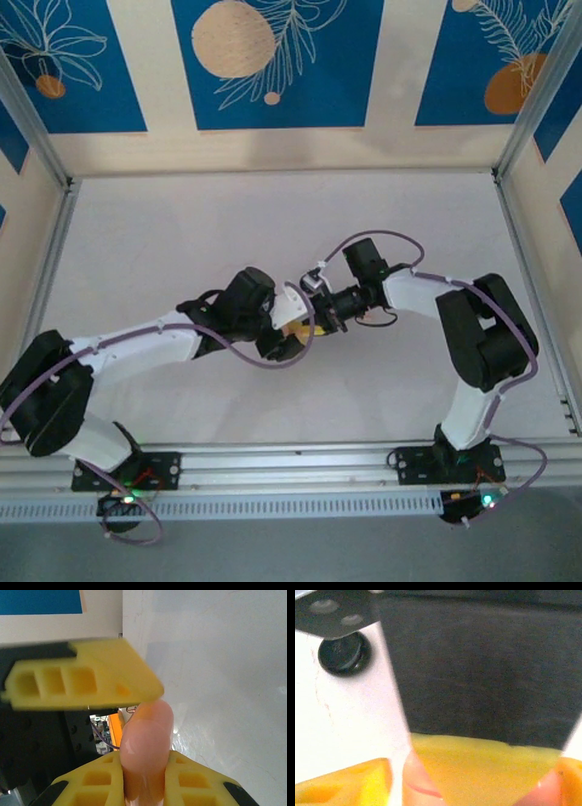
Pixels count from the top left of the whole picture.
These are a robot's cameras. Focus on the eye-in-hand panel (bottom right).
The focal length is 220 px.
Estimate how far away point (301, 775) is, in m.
0.191
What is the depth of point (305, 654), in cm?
22.7
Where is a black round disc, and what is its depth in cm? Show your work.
Position in the image: (344, 654)
Endpoints: (319, 662), (370, 649)
Size in pixels = √((370 - 319)² + (662 - 649)²) = 53 px
Real size ≈ 4.7 cm
Depth = focal length × real size / size in pixels = 220 × 4.7 / 53 = 19.5 cm
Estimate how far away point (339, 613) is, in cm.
9.9
